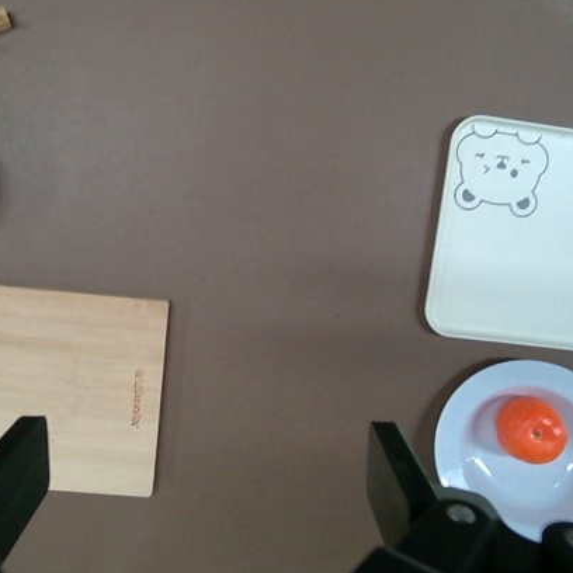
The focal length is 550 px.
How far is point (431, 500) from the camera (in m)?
0.114
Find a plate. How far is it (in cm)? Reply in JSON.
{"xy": [534, 496], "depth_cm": 68.4}
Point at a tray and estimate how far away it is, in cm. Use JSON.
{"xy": [562, 253], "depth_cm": 66.2}
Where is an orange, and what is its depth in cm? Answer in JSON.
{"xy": [530, 426], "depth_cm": 63.8}
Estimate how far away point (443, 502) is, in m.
0.113
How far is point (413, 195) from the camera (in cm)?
65.0
